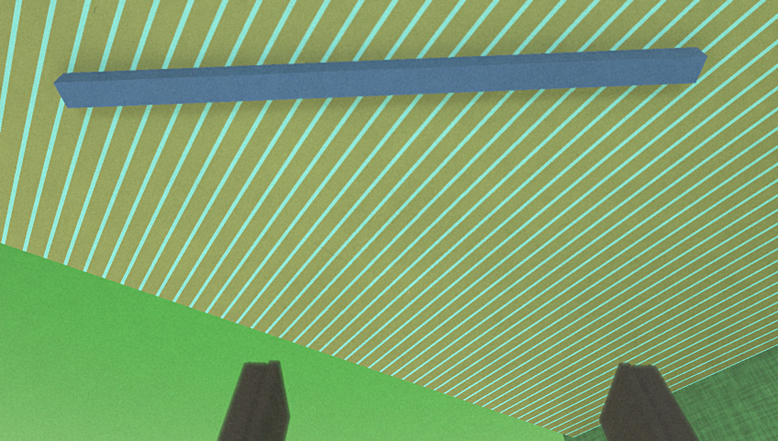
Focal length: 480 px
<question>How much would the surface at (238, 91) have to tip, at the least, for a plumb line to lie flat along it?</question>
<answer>90°</answer>
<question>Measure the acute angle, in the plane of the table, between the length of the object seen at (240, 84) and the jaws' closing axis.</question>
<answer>1°</answer>
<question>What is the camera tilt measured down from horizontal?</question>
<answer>47°</answer>
